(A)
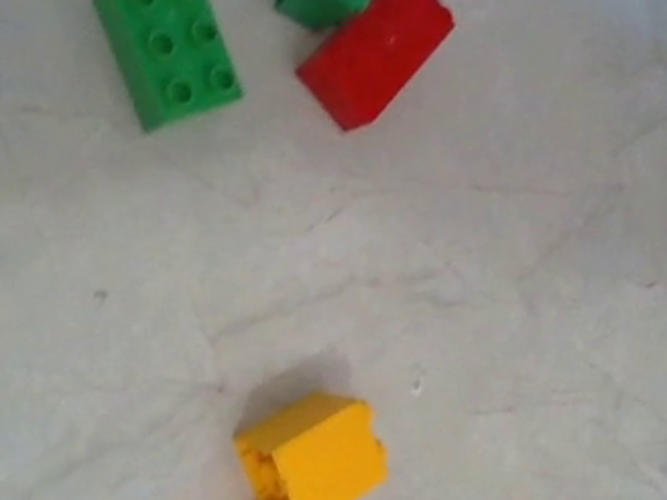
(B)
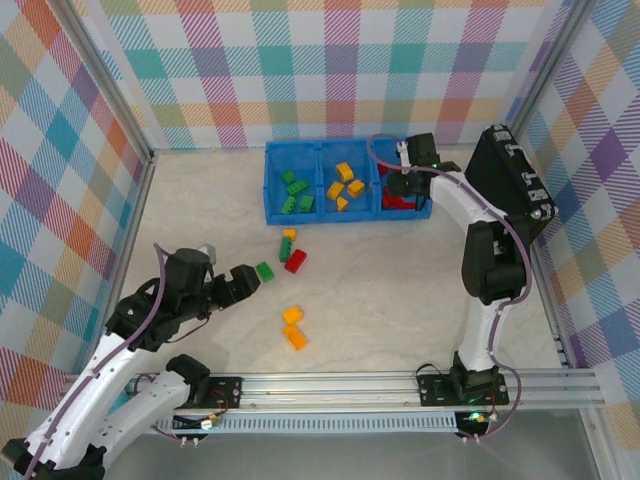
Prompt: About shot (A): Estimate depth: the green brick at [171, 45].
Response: 0.261 meters

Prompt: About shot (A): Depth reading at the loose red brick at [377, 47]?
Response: 0.305 meters

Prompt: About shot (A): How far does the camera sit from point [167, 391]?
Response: 0.274 meters

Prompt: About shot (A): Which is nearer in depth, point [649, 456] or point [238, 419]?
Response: Point [238, 419]

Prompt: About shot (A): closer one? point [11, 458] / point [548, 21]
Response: Point [11, 458]

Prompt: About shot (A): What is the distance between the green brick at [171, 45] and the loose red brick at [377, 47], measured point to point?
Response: 0.082 meters

